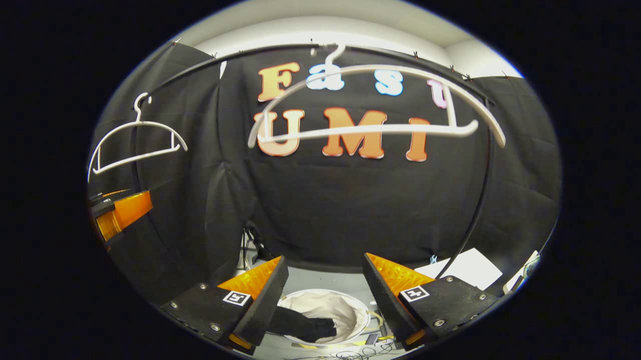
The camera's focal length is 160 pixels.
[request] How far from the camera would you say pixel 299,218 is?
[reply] approximately 108.7 cm
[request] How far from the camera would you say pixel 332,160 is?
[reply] approximately 95.3 cm
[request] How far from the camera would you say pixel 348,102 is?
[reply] approximately 86.2 cm
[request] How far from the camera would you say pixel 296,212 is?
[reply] approximately 107.4 cm
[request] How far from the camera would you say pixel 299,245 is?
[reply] approximately 116.6 cm
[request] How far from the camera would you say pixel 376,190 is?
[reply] approximately 99.1 cm
